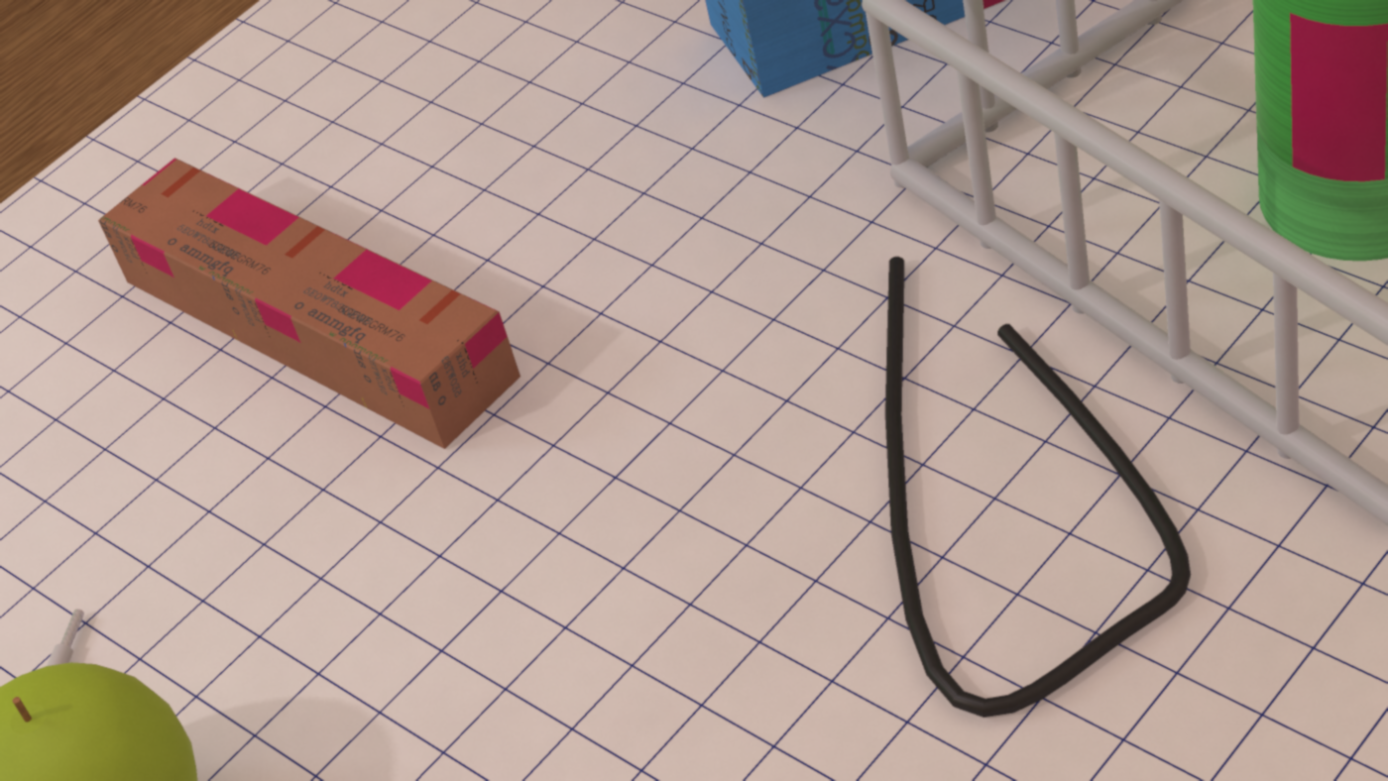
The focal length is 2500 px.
Q: How far back from the lens is the point at (382, 310)?
A. 173.9 inches B. 37.8 inches C. 81.1 inches D. 372.9 inches
A: B.
Q: Tell which is farther away: the point at (737, 57) or the point at (1335, 24).
A. the point at (1335, 24) B. the point at (737, 57)
A: B.
Q: Next, the distance between the point at (442, 465) and the box at pixel (313, 300).
A. 3.4 inches B. 6.4 inches C. 1.8 inches
A: A.
Q: How far from the camera would you say the box at pixel (313, 300) is?
A. 10.0 inches B. 38.3 inches C. 19.6 inches D. 74.8 inches
A: B.
Q: How much distance separates the camera from the point at (312, 277)?
A. 38.7 inches B. 274.7 inches C. 74.4 inches D. 142.9 inches
A: A.
